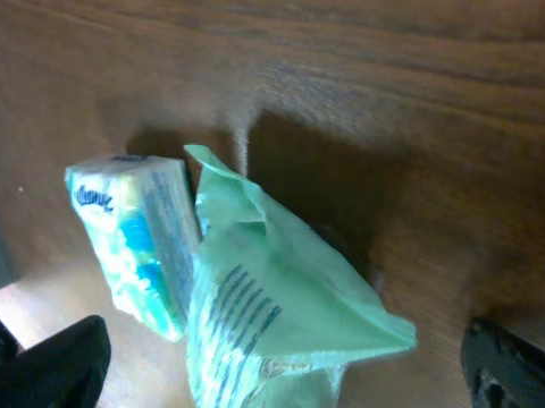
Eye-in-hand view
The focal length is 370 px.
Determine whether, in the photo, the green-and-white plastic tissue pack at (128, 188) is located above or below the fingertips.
Above
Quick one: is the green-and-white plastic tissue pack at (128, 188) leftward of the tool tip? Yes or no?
Yes
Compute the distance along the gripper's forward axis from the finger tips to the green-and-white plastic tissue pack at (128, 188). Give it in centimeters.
4.9 centimeters
